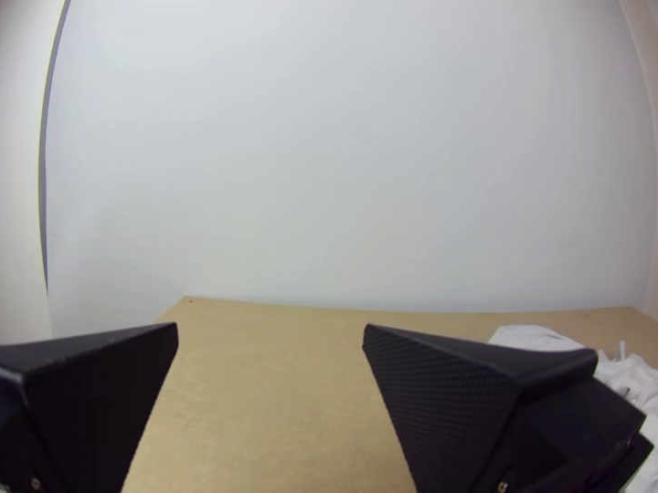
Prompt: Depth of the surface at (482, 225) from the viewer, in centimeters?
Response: 59 centimeters

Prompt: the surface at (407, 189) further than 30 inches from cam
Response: no

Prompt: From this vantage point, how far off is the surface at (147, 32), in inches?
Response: 18 inches

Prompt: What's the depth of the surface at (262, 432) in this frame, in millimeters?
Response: 245 millimeters

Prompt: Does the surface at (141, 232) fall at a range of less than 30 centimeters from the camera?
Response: no

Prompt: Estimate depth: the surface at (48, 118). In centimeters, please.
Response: 47 centimeters

